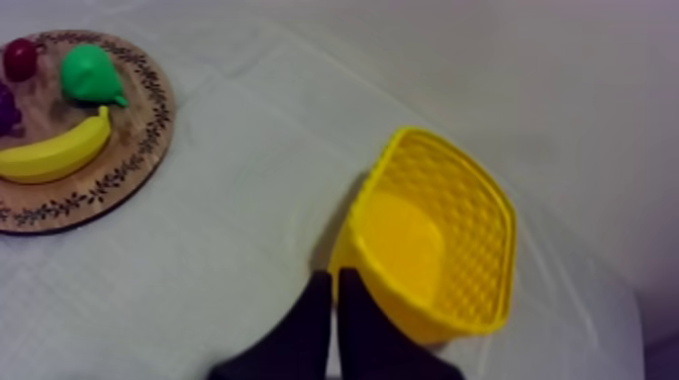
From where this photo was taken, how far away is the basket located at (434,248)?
485mm
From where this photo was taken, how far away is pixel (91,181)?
317mm
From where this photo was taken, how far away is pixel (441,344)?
410mm
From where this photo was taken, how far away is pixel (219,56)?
507mm
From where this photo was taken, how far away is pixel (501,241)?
423mm
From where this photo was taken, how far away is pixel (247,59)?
529mm
